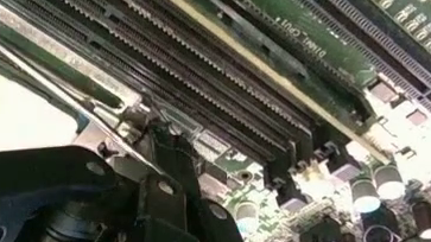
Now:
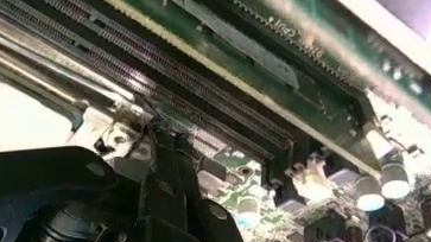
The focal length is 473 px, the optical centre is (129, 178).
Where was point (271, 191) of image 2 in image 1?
[273, 191]
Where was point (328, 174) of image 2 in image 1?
[332, 170]
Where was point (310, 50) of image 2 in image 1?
[313, 50]
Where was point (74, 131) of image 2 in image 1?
[78, 132]
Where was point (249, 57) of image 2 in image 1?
[265, 46]
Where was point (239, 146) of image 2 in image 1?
[241, 147]
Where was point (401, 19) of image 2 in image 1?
out of view
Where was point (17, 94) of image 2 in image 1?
[24, 92]
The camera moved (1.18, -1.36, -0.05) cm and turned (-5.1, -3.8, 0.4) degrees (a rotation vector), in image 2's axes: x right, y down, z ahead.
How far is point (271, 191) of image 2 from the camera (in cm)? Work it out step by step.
Same point in image 1: (273, 191)
Lens distortion: small
With the camera's turn undone = (273, 191) rotated by (5.1, 3.8, -0.4) degrees = (308, 148)
Parallax in y = 148 - 191 = -43 px
Pixels from centre = 148 - 178 = -30 px
Depth = (focal length * move down - pixels from centre * move ahead) / parallax = (473 * (-1.36) - (-30) * (-0.05)) / (-43) = (-643.28 - 1.5) / (-43) = -644.78 / (-43) = 15.0 cm
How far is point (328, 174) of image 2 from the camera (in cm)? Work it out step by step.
Same point in image 1: (332, 170)
Lens distortion: small
With the camera's turn undone = (332, 170) rotated by (5.1, 3.8, -0.4) degrees = (371, 125)
Parallax in y = 125 - 174 = -49 px
Pixels from centre = 125 - 178 = -53 px
Depth = (focal length * move down - pixels from centre * move ahead) / parallax = (473 * (-1.36) - (-53) * (-0.05)) / (-49) = (-643.28 - 2.65) / (-49) = -645.93 / (-49) = 13.2 cm
